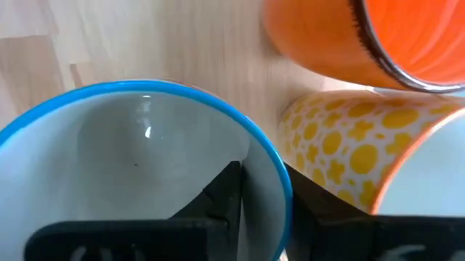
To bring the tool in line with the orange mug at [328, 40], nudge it right.
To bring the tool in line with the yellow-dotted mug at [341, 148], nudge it right.
